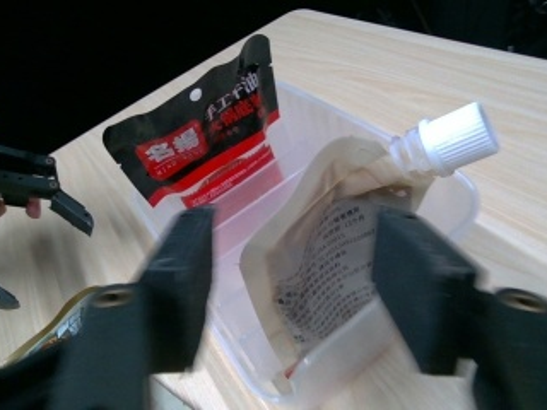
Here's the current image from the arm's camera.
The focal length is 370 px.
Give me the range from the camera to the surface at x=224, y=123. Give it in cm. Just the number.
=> 24.2
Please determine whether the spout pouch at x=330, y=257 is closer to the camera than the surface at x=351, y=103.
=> Yep
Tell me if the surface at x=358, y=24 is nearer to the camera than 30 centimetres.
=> Nope
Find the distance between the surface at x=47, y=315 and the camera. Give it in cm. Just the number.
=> 30.7
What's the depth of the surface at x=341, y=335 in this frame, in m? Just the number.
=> 0.151
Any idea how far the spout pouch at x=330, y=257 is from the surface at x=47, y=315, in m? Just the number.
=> 0.274
